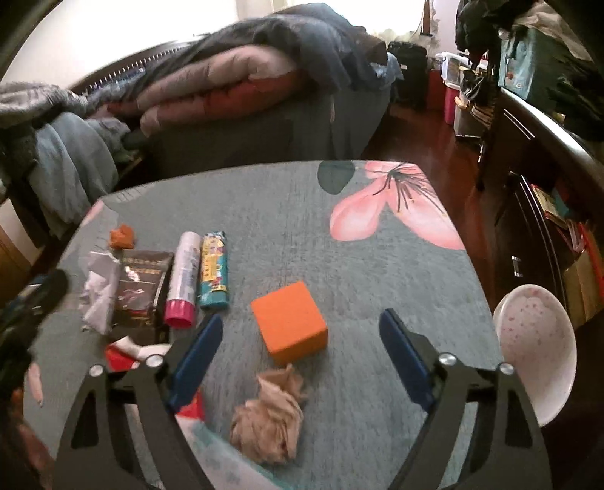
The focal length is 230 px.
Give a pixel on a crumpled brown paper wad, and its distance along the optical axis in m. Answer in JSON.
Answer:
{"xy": [270, 418], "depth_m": 0.093}

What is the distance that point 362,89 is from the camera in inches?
27.12

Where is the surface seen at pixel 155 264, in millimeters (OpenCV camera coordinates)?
(-126, 12, 169)

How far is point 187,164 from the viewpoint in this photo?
59.2 cm

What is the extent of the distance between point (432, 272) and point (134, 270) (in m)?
0.255

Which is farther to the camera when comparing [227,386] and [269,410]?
[227,386]

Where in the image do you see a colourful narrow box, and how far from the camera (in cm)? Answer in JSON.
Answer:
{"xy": [214, 275], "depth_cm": 17.6}

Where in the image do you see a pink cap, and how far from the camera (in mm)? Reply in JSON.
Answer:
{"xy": [181, 313], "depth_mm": 146}

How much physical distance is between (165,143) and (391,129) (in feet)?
5.370

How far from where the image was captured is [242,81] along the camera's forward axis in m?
0.363

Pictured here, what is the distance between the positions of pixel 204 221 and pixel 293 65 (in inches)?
14.15

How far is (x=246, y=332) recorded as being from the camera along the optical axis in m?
0.156

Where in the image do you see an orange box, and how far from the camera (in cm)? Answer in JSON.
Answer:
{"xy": [290, 326], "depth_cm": 12.1}

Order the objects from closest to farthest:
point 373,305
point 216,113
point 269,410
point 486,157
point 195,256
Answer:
1. point 269,410
2. point 373,305
3. point 195,256
4. point 216,113
5. point 486,157

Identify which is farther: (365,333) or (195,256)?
(195,256)

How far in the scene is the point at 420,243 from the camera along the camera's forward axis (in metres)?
0.193

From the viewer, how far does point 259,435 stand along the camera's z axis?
0.088 meters

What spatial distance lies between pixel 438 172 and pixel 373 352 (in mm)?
1409

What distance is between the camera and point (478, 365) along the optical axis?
11.7cm

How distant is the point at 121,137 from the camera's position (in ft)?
1.673

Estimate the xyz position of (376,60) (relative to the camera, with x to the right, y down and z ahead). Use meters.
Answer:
(0.279, -0.729, 0.633)
